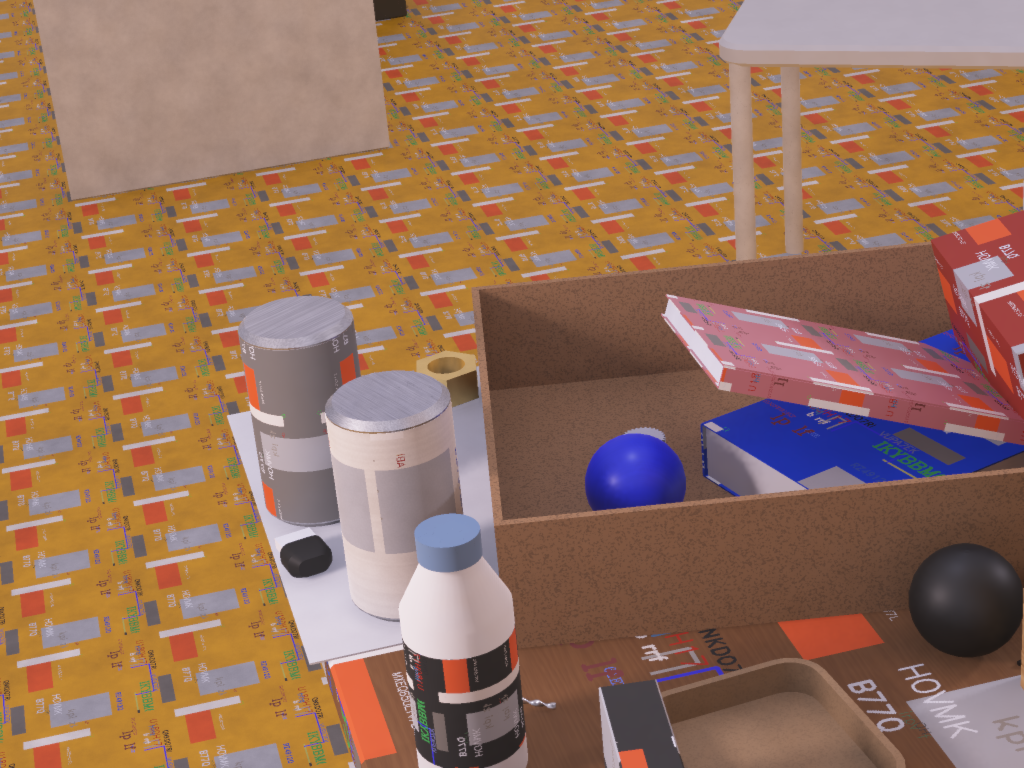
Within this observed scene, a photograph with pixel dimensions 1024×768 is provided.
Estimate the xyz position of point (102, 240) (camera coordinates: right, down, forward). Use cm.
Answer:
(-69.5, -24.3, 348.5)

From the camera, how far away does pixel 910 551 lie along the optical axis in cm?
105.7

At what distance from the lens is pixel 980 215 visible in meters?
3.264

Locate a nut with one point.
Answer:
[453,374]

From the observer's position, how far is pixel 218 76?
3.636 meters

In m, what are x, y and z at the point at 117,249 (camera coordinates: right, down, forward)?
(-0.661, -0.225, 3.443)

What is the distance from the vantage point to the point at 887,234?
3.227m

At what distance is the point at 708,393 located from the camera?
4.276ft

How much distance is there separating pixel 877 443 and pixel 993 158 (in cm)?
243.9

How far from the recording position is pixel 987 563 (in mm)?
1007

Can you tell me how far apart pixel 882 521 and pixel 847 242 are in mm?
2210

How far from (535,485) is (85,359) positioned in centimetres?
195.8

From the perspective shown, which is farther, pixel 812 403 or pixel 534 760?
pixel 812 403

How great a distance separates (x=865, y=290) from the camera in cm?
131.6

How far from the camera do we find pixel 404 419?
1.048m

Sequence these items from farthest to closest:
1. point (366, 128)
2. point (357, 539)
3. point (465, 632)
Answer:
point (366, 128)
point (357, 539)
point (465, 632)

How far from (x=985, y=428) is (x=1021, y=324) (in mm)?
59

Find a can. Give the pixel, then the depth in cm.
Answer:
[390, 478], 105.7 cm

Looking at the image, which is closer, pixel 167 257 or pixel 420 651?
pixel 420 651
